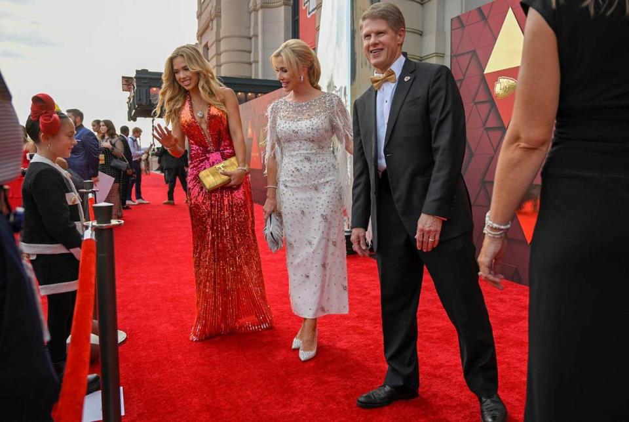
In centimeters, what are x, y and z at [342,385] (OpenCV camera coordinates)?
(14, 90, 252)

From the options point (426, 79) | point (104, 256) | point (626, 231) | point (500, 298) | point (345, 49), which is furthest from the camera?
point (345, 49)

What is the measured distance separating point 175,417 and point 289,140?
163 cm

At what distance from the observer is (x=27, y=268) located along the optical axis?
1.01 m

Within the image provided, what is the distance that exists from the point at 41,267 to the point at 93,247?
3.55 feet

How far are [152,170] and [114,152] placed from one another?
22.7 m

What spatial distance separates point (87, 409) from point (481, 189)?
11.7 ft

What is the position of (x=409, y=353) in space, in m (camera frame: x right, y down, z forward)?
(0.45, 0.67, 2.31)

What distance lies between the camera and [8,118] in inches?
35.6

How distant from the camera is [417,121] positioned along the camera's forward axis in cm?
203

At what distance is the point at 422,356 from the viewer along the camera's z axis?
9.28 feet

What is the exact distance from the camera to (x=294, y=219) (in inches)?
119

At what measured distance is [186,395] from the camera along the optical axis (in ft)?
8.03

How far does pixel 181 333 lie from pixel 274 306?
0.85 meters

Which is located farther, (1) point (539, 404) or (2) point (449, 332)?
(2) point (449, 332)

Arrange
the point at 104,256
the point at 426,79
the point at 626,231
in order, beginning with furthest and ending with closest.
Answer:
the point at 426,79
the point at 104,256
the point at 626,231

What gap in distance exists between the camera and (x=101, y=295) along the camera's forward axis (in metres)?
1.64

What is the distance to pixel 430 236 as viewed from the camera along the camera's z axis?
6.58 ft

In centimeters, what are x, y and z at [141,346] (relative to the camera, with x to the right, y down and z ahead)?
(-109, 85, 308)

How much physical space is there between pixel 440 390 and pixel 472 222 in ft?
2.95

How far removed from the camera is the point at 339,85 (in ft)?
17.6

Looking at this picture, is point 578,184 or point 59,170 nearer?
point 578,184
